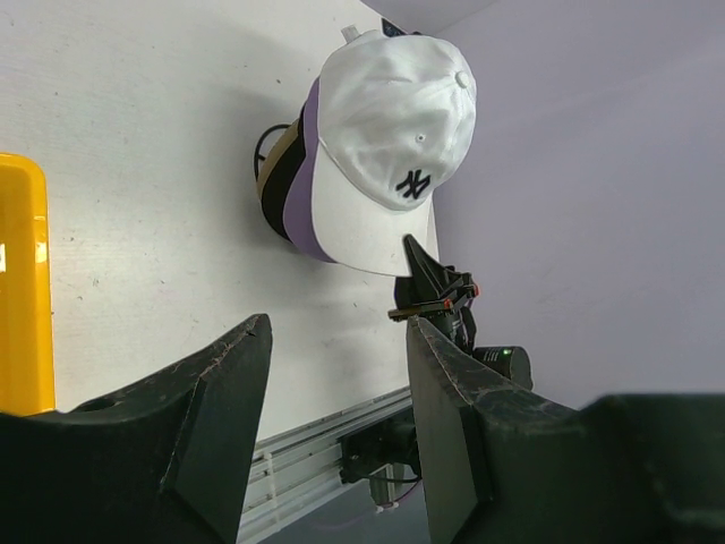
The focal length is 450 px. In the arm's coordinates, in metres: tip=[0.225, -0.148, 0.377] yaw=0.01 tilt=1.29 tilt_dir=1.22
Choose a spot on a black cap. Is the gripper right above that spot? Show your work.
Black cap: at (270, 212)
Where the gripper would land: (47, 354)
Gap right in the picture ≈ 0.226 m
Gap up in the picture ≈ 0.189 m
Picture right, in the arm's axes = (cos(yaw), sin(yaw)) = (cos(0.01), sin(0.01)) = (1.000, 0.010)
Picture up, in the arm's axes = (-sin(yaw), cos(yaw)) = (-0.010, 1.000)
Move = gap right · picture right + gap up · picture up = 0.226 · (1.000, 0.010) + 0.189 · (-0.010, 1.000) = (0.224, 0.191) m
Target = tip + move = (0.225, -0.148) + (0.224, 0.191) = (0.449, 0.043) m
Distance to move = √(0.224² + 0.191²) = 0.294 m
Lined up (within 0.02 m)? 0.294 ≥ 0.02, so no
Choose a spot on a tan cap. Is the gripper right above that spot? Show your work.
Tan cap: at (267, 169)
Where the gripper would land: (47, 354)
Gap right in the picture ≈ 0.201 m
Gap up in the picture ≈ 0.232 m
Picture right, in the arm's axes = (cos(yaw), sin(yaw)) = (cos(0.01), sin(0.01)) = (1.000, 0.010)
Picture up, in the arm's axes = (-sin(yaw), cos(yaw)) = (-0.010, 1.000)
Move = gap right · picture right + gap up · picture up = 0.201 · (1.000, 0.010) + 0.232 · (-0.010, 1.000) = (0.199, 0.234) m
Target = tip + move = (0.225, -0.148) + (0.199, 0.234) = (0.424, 0.086) m
Distance to move = √(0.199² + 0.234²) = 0.307 m
Lined up (within 0.02 m)? 0.307 ≥ 0.02, so no
